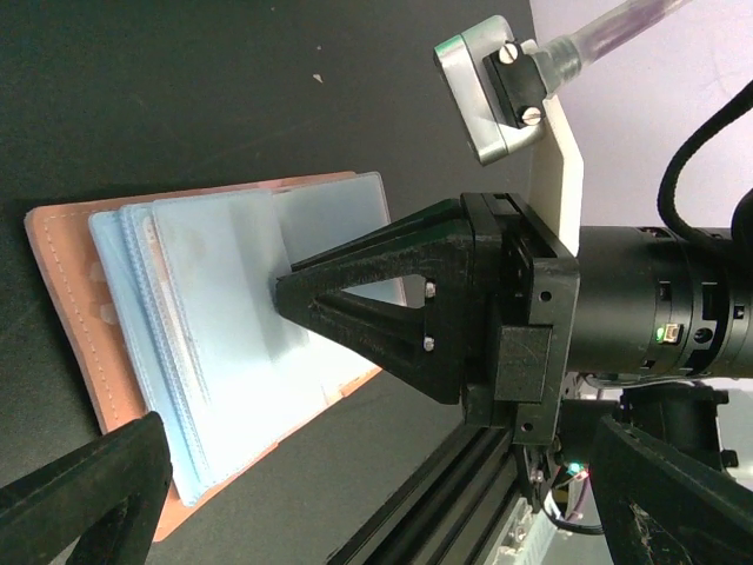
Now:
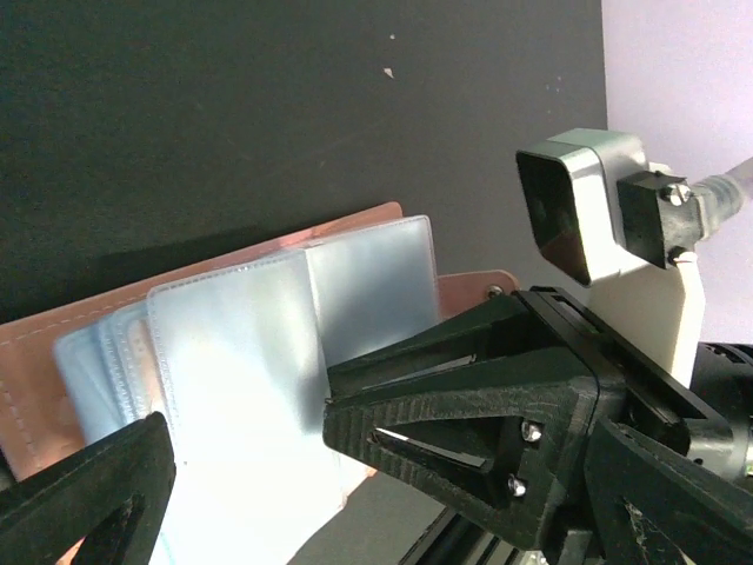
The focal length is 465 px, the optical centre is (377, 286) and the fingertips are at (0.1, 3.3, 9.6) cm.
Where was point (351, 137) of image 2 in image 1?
[285, 131]
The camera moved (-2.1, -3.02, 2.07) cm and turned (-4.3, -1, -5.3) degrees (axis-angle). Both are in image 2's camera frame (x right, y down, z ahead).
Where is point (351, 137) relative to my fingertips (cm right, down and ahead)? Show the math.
In image 1: (285, 131)
Lens distortion: small
Without the rotation = (285, 131) rotated by (4.3, 1, 5.3) degrees = (308, 84)
Disparity in y = 84 - 137 = -53 px
Pixels from centre = 84 - 286 = -202 px
Depth = (focal length * move down - pixels from centre * move ahead) / disparity = (465 * (-3.02) - (-202) * 2.07) / (-53) = (-1404.3 - (-418.14)) / (-53) = -986.16 / (-53) = 18.6 cm
Right of the camera = (x - centre x) * depth / focal length = (351 - 377) * 18.6 / 465 = -1.0 cm
Down from the camera = (y - centre y) * depth / focal length = (137 - 286) * 18.6 / 465 = -6.0 cm
From the fingertips = (right, down, depth) - fingertips = (-1.0, -6.0, 18.6) - (0.1, 3.3, 9.6) = (-1.1, -9.3, 9.0) cm
Between the fingers? no
